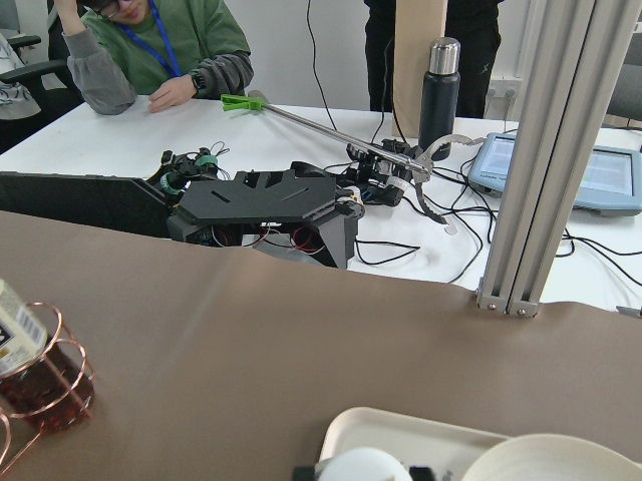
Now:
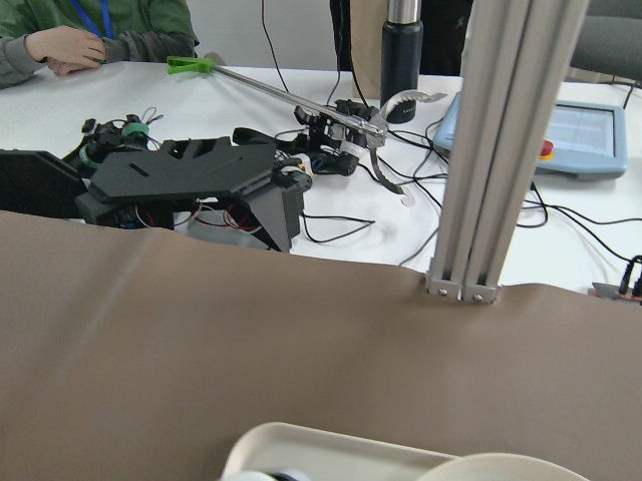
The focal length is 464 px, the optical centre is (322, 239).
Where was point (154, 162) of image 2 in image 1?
[233, 191]
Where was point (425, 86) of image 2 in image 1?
[459, 128]
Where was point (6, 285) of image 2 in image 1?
[115, 291]
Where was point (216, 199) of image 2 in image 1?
[278, 224]
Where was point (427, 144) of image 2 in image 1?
[462, 180]
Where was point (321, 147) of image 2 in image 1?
[369, 180]
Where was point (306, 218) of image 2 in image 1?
[358, 243]
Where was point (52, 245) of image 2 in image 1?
[150, 258]
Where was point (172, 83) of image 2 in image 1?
[226, 119]
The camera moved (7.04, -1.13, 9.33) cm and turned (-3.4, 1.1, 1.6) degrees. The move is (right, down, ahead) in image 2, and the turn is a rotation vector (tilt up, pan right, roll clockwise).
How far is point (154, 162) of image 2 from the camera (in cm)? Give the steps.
In image 1: (233, 191)
Lens distortion: small
With the camera's turn undone = (233, 191) rotated by (3.4, -1.1, -1.6) degrees = (221, 165)
Disparity in x = 221 − 154 = 67 px
Pixels from centre = 221 − 322 = -101 px
Depth = (focal length × move right − pixels from centre × move ahead) / disparity = (464 × 7.04 − (-101) × 9.33) / 67 = (3266.56 − (-942.33)) / 67 = 4208.89 / 67 = 62.8 cm
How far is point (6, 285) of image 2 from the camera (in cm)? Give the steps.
In image 1: (115, 291)
Lens distortion: small
With the camera's turn undone = (115, 291) rotated by (3.4, -1.1, -1.6) degrees = (107, 269)
Disparity in x = 107 − 6 = 101 px
Pixels from centre = 107 − 322 = -215 px
Depth = (focal length × move right − pixels from centre × move ahead) / disparity = (464 × 7.04 − (-215) × 9.33) / 101 = (3266.56 − (-2005.95)) / 101 = 5272.51 / 101 = 52.2 cm
